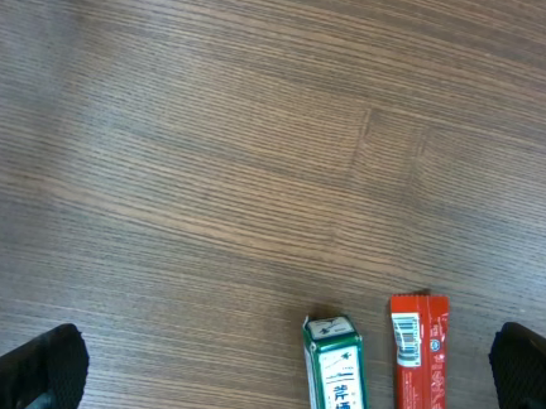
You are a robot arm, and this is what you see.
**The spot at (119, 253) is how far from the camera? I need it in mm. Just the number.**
236

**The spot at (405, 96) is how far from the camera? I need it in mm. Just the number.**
235

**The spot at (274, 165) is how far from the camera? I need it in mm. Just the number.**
235

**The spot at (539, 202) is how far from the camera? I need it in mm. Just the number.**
247

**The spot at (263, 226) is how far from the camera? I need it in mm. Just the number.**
239

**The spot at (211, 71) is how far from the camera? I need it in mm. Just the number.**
227

